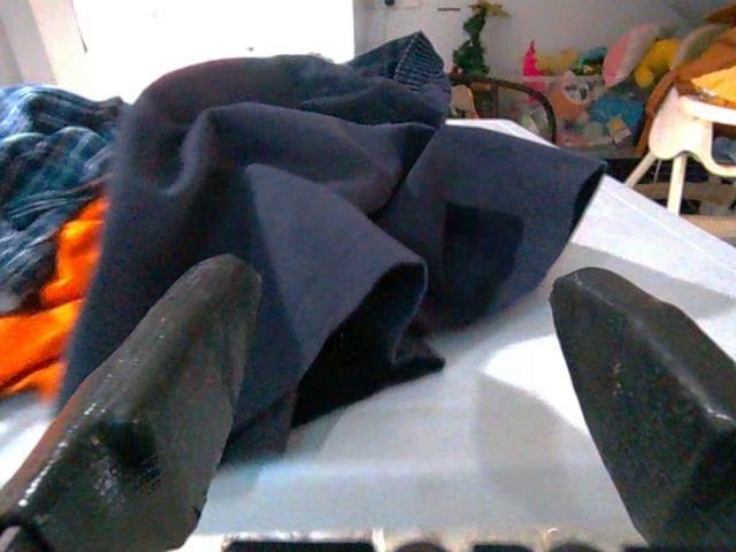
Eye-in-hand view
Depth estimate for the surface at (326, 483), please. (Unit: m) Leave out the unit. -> 0.163
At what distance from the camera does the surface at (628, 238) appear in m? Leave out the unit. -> 0.301
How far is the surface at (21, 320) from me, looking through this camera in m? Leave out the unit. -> 0.219
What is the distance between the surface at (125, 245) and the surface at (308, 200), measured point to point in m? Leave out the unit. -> 0.062
